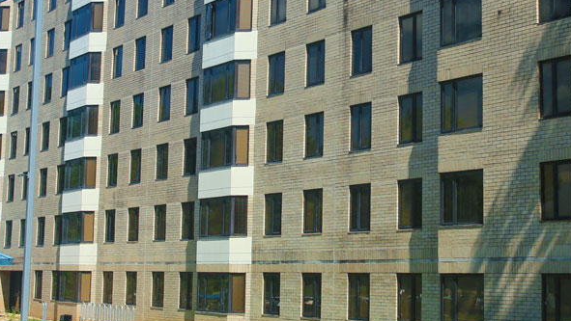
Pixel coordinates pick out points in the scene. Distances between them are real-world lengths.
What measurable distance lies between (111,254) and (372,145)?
74.1 ft

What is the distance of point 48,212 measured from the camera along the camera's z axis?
6080 cm

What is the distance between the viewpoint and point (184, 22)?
4829cm

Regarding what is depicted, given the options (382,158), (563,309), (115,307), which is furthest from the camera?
(115,307)

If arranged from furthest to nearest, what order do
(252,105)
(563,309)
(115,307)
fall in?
(115,307) → (252,105) → (563,309)

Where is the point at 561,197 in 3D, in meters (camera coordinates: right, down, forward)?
(7.67, 1.04, 26.74)

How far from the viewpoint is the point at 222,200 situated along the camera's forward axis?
42880 millimetres

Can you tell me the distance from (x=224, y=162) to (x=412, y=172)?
11763 mm

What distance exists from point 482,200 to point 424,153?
3697 mm

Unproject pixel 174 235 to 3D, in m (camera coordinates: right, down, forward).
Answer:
(-5.09, 3.48, 47.33)

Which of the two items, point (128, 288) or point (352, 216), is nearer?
point (352, 216)

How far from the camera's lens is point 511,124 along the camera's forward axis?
28.5 meters

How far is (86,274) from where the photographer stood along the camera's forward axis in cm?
5566

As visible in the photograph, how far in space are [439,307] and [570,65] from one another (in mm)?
9104

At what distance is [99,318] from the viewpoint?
52.4m

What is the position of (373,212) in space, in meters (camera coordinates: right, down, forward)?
(3.11, 1.84, 34.68)

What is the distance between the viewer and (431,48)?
32.5 meters

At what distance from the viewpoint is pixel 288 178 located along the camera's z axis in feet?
130

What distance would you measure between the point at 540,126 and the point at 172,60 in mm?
25380

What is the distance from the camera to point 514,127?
28370mm

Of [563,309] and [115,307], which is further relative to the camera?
[115,307]

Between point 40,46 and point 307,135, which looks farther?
point 307,135

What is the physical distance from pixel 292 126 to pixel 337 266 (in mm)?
6495
